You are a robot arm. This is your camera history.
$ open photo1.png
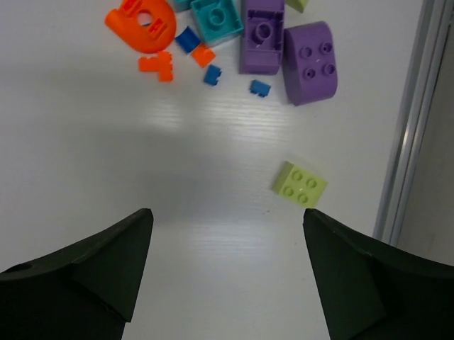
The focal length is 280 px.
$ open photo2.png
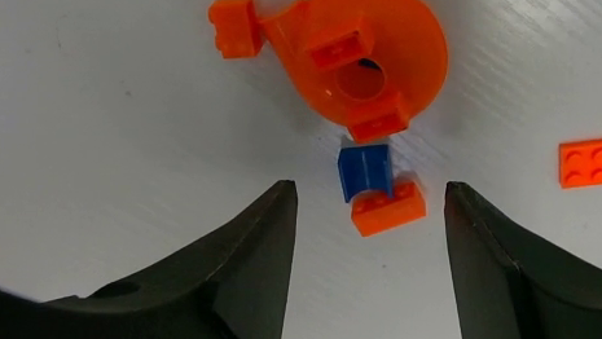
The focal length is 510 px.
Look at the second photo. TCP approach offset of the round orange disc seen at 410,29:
2.7 cm.
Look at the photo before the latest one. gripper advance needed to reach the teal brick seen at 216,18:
15.7 cm.
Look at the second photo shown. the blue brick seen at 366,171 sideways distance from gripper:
0.1 cm to the left.
